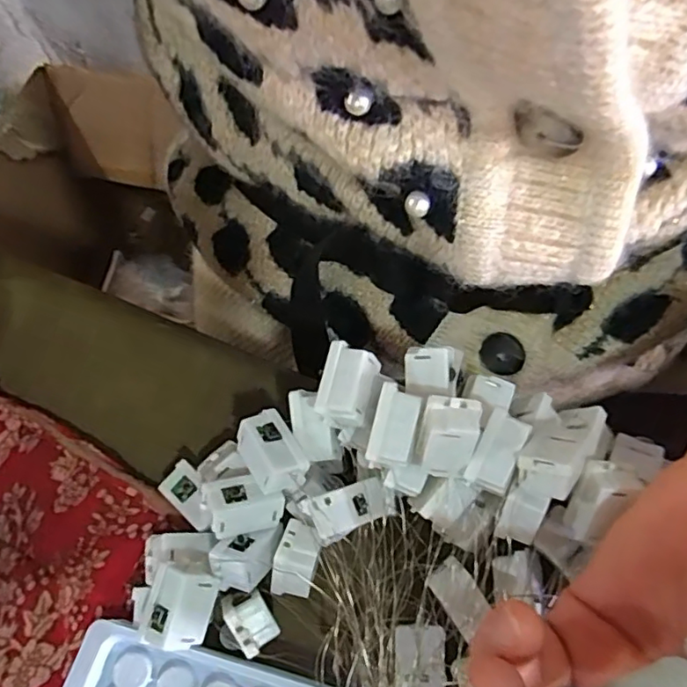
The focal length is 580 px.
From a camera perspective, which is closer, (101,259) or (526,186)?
(526,186)

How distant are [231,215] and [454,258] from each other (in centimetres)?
16.4

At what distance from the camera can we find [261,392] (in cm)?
24.2

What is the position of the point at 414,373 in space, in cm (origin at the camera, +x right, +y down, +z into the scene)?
(2.5, 1.1, 19.7)

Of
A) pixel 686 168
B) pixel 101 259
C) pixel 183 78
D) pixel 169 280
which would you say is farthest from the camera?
pixel 101 259

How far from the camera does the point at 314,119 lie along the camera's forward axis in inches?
7.63

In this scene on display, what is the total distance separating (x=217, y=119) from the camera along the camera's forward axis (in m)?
0.252

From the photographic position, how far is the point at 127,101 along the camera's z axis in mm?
931

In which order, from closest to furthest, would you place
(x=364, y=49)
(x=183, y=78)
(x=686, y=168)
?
(x=364, y=49)
(x=686, y=168)
(x=183, y=78)

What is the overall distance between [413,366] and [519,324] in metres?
0.081

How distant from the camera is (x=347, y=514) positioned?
176 millimetres

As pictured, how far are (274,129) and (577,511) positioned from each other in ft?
0.569

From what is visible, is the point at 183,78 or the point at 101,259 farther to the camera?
the point at 101,259

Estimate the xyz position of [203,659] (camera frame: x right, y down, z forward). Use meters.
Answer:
(-0.048, 0.109, 0.190)

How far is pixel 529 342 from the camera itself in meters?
0.255

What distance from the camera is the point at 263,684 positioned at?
18.5 centimetres

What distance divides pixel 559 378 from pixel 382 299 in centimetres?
9.1

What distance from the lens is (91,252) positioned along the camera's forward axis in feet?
3.328

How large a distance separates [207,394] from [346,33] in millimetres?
142

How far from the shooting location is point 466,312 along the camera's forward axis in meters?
0.258

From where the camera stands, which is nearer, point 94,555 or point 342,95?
point 342,95

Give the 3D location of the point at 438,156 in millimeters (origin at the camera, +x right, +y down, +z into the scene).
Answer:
(30, -56, 186)
